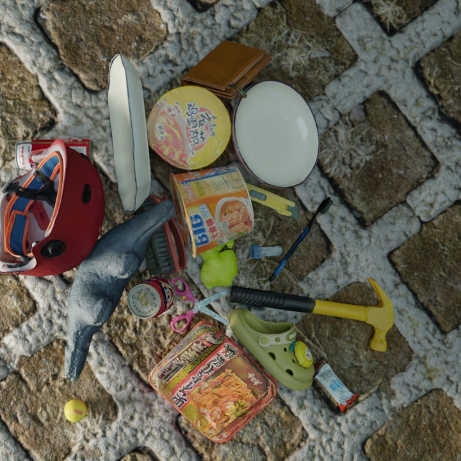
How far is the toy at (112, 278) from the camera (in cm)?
101.2
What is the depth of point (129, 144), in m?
0.981
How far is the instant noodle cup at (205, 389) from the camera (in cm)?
103.6
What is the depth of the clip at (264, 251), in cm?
107.2
